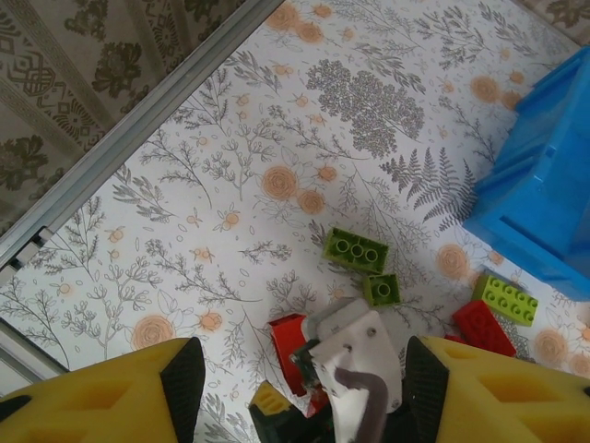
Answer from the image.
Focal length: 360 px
### I need the lime green brick near (382, 290) at the blue bin near (531, 211). Do I move it left or right in the picture?
right

### Would going 17 centimetres forward take the gripper's fingertips beyond the blue bin near (531, 211)? (Y/N)
N

### For the blue bin near (531, 211) to reach the lime green brick near (382, 290), which vertical direction in the image does it need to move?
down

